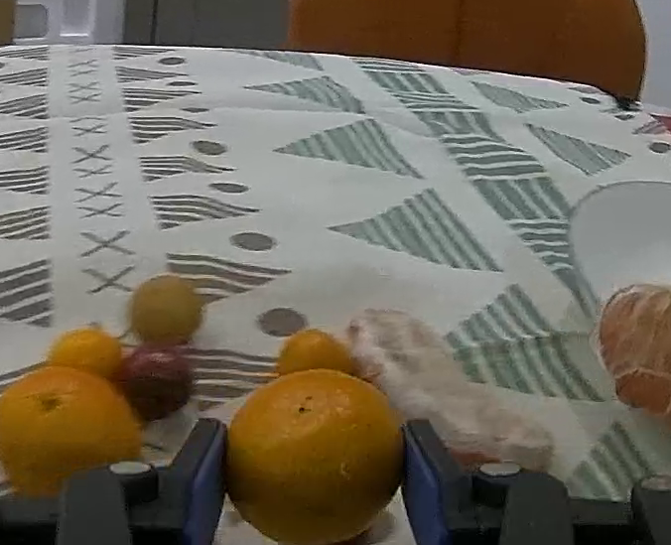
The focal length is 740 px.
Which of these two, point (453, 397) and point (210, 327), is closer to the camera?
point (453, 397)

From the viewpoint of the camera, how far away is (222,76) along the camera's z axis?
476mm

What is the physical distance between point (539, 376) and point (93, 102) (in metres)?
0.30

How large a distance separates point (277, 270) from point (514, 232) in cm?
13.2

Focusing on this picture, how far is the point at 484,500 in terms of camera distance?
0.11 m

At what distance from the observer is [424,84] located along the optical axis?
0.53 metres

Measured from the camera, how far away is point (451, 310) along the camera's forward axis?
0.30 metres

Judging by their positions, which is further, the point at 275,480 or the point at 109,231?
the point at 109,231

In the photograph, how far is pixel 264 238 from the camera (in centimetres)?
31.8

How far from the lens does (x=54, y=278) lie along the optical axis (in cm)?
26.8

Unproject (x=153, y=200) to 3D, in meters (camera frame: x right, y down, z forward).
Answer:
(-0.082, -0.032, 0.324)

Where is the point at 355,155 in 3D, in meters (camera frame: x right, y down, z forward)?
(0.011, -0.064, 0.402)

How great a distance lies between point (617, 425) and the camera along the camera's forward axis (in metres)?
0.26

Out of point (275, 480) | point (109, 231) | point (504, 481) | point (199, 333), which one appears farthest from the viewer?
point (109, 231)

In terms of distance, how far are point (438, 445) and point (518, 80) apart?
0.52 meters

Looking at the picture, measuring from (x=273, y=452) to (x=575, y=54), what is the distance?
0.84m

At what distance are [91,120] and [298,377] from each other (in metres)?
0.29

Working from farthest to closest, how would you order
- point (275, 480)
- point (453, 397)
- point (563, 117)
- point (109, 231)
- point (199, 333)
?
point (563, 117) → point (109, 231) → point (199, 333) → point (453, 397) → point (275, 480)

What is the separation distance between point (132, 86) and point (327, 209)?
17.5 cm

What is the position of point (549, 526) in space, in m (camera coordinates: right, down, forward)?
(0.027, 0.032, 0.086)

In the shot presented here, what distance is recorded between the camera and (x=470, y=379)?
0.875ft

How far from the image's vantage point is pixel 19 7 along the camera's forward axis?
1495 millimetres

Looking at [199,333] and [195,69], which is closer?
[199,333]
